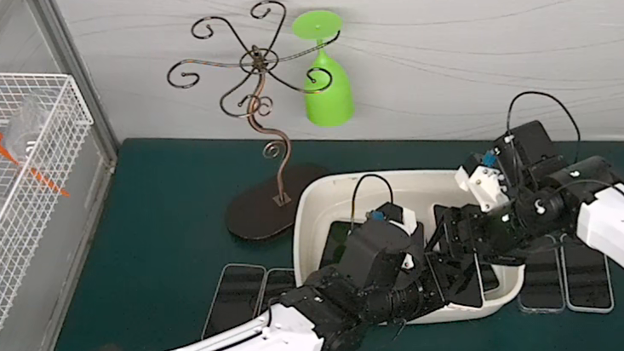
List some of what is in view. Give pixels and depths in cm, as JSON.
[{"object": "phone in white case", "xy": [546, 294], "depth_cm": 101.3}, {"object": "green plastic goblet", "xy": [329, 96], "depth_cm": 101.2}, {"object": "black wire cup stand", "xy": [264, 59], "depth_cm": 91.7}]
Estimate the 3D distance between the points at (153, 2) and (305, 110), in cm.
30.2
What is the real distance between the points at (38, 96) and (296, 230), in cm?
41.0
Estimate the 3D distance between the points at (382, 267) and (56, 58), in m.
0.763
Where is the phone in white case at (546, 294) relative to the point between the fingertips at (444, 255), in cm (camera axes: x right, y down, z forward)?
17.8, 7.5, 14.0
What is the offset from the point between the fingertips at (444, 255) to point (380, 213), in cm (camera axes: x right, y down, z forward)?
-8.9, -6.0, -7.7
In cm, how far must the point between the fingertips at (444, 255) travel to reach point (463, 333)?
17.9
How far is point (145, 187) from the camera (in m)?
1.166
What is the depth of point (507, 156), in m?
0.726
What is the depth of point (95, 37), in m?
1.055
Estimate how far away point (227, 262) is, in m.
1.051
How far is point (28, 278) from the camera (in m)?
0.676
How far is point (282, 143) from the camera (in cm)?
104.0
